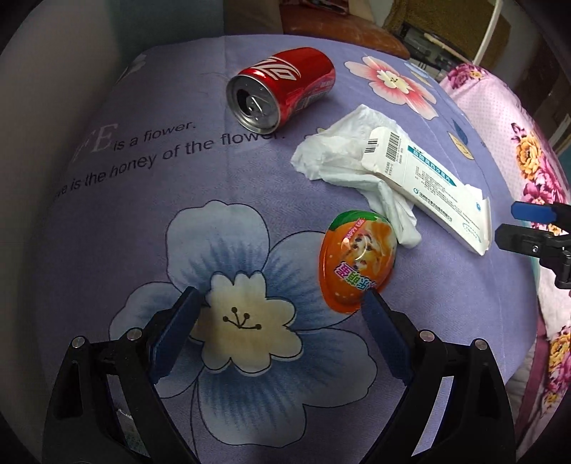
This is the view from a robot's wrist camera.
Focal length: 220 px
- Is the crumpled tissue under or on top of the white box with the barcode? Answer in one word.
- Under
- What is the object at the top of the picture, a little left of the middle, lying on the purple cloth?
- It is a red drink can lying on its side.
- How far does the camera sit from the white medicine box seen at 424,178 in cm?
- approximately 13.8 centimeters
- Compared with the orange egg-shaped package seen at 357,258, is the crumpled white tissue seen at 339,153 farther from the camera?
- yes
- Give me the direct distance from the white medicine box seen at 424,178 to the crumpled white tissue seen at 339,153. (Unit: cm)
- approximately 7.1 centimeters
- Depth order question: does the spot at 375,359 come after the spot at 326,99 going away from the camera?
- no
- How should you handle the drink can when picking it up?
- Grip it gently around its sides so that you don't dent it, and keep it from rolling away.
